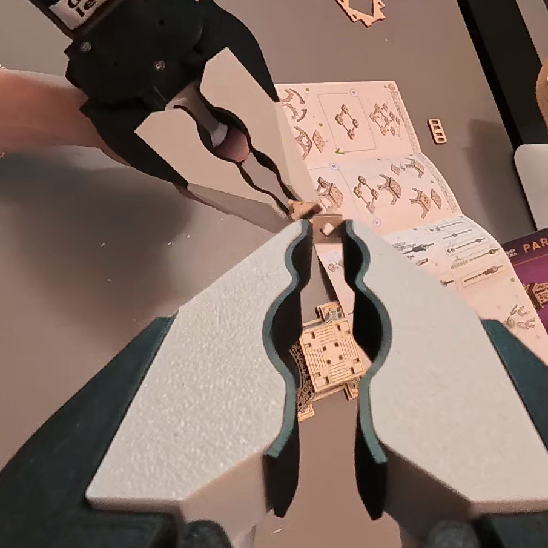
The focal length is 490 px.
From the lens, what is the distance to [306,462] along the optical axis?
388 millimetres

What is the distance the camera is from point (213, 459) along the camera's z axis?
0.229ft

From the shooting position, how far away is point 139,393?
0.081m

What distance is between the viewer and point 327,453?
1.296 ft

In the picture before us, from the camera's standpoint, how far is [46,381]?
353mm

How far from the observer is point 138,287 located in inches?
15.29

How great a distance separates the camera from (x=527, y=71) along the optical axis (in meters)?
0.615
